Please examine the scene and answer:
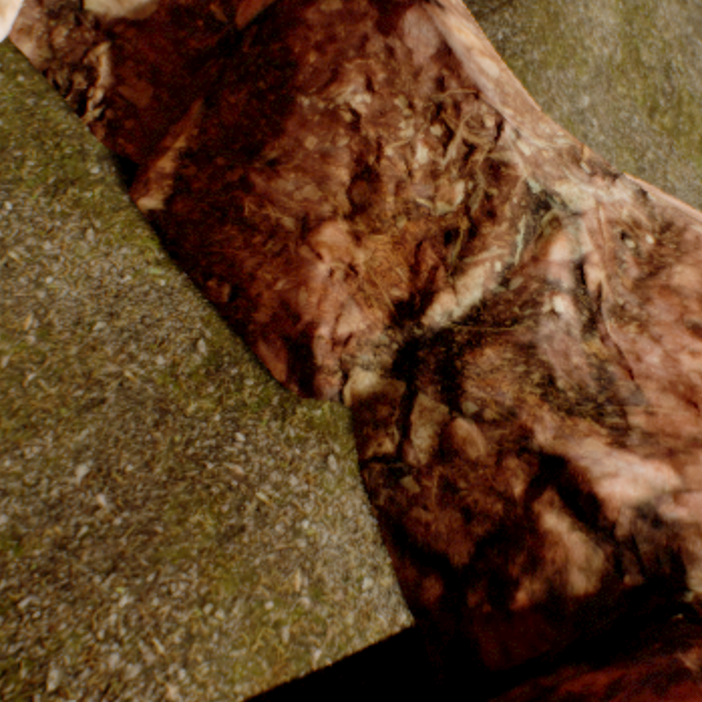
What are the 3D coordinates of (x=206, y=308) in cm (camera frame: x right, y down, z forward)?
(-120, -39, 590)

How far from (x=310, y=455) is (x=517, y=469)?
161cm

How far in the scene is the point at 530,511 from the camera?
15.4 ft

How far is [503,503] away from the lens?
476cm

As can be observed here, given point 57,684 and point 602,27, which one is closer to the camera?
point 57,684

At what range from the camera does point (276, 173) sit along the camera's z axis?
5901 mm

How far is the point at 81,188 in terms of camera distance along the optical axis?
6355 mm

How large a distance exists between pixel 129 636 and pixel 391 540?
1765mm

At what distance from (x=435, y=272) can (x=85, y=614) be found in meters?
3.48

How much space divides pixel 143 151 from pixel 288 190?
1713mm

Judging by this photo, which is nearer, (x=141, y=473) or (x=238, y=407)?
(x=141, y=473)

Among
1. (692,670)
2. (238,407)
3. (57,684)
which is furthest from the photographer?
(238,407)

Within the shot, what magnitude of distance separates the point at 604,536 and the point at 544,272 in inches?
88.9

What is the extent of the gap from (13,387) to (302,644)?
2911 mm

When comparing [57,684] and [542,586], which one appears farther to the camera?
[542,586]

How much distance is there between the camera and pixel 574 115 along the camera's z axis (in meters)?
7.73

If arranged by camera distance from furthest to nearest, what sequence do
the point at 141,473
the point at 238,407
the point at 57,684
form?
1. the point at 238,407
2. the point at 141,473
3. the point at 57,684

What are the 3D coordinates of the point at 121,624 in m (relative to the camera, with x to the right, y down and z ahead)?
(-1.36, 1.68, 4.49)

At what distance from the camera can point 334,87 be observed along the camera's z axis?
5833 mm

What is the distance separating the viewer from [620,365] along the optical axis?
524 centimetres

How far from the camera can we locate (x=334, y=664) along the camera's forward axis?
4.49 meters

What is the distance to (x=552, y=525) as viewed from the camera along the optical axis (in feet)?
15.2

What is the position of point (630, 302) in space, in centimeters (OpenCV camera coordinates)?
(260, -45, 560)
